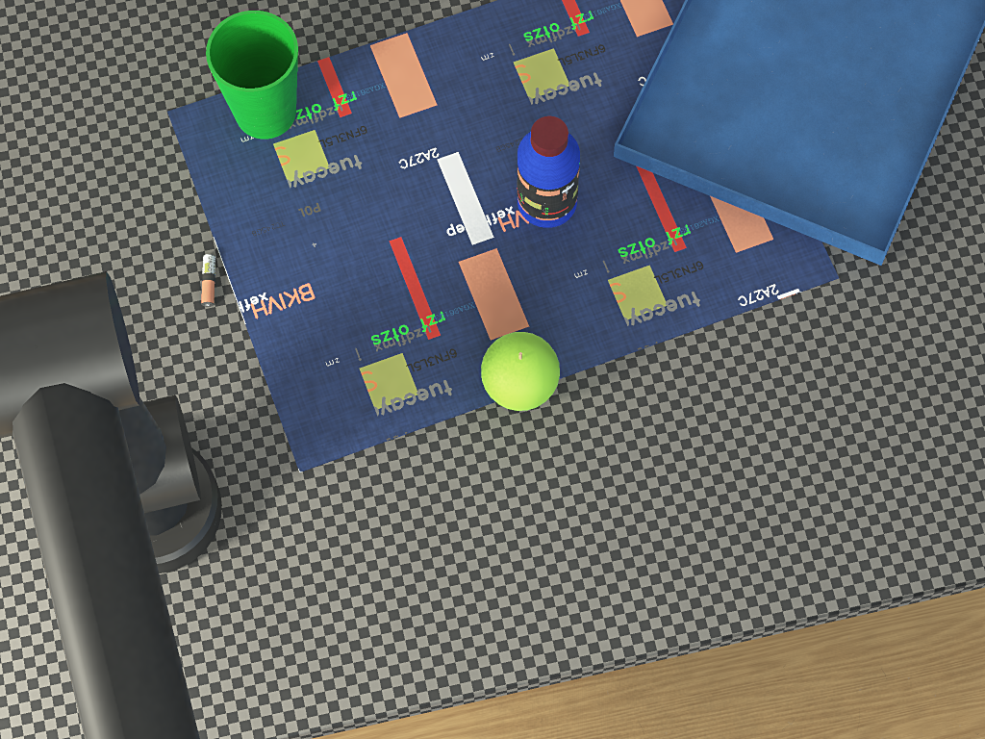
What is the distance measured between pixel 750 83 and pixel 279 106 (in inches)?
16.09

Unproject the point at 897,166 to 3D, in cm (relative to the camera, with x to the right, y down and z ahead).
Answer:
(34.6, -17.3, 188.3)

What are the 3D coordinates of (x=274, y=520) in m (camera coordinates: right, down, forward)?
(-0.176, 0.122, 1.781)

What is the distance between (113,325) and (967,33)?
0.952 meters

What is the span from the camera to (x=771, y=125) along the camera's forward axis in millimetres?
1899

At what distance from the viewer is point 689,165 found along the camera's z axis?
1886mm

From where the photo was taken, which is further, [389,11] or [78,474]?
[389,11]

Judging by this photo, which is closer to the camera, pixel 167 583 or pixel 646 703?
pixel 167 583

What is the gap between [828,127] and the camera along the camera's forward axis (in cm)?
189.7

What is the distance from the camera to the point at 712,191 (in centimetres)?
186.8

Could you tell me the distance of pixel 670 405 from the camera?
181.4 cm

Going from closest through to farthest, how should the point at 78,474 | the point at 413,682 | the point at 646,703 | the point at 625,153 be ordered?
the point at 78,474 → the point at 413,682 → the point at 625,153 → the point at 646,703

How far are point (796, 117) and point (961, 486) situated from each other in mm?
352

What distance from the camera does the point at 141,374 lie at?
5.995ft

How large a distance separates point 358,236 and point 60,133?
0.913ft

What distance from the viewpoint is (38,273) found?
1.860 metres

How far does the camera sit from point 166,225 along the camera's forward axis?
187.5 centimetres

